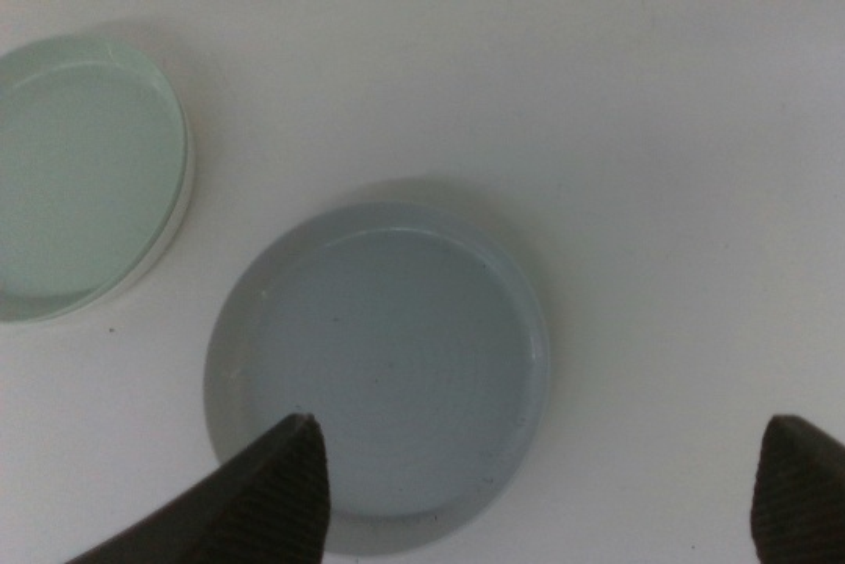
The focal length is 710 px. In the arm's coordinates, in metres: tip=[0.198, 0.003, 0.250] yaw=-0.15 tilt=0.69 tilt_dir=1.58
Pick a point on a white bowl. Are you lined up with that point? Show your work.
White bowl: pixel (177, 220)
Spot straight below the gripper: (578, 508)
Error right in the image: about -0.228 m
Error up in the image: about 0.162 m
Image right, in the arm's axes = (cos(yaw), sin(yaw)) = (cos(-0.15), sin(-0.15)) = (0.989, -0.149)
Image up, in the arm's axes = (-sin(yaw), cos(yaw)) = (0.149, 0.989)
Move = error right * image right + error up * image up = -0.228 * (0.989, -0.149) + 0.162 * (0.149, 0.989) = (-0.201, 0.194) m
Target = tip + move = (0.198, 0.003) + (-0.201, 0.194) = (-0.003, 0.197) m
Length of the move = sqrt((-0.201)^2 + 0.194^2) = 0.279 m
Lined up (within 0.02 m)? 0.279 >= 0.02, so no
